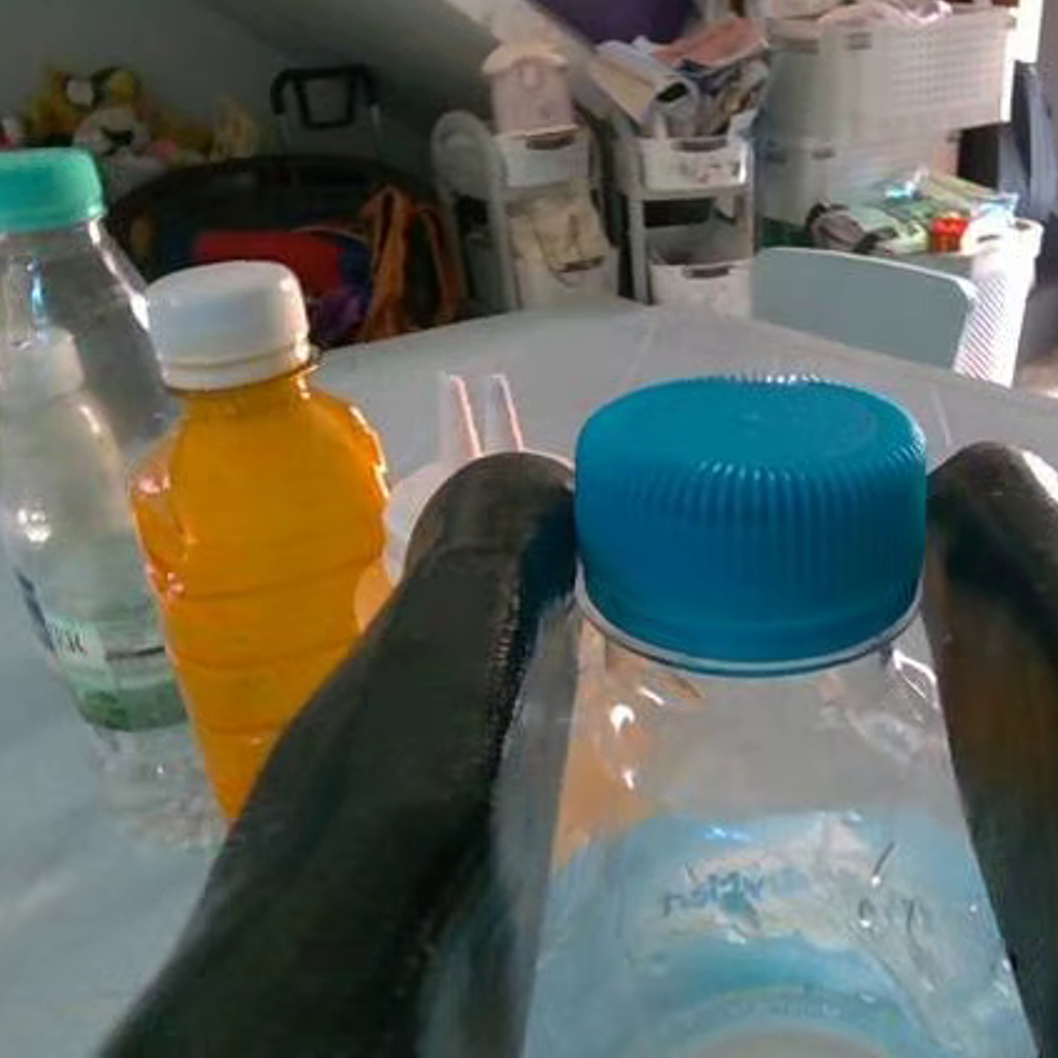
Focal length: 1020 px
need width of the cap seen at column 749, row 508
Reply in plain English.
Maybe 3.1 cm.
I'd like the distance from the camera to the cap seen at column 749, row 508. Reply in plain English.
Maybe 8.4 cm.
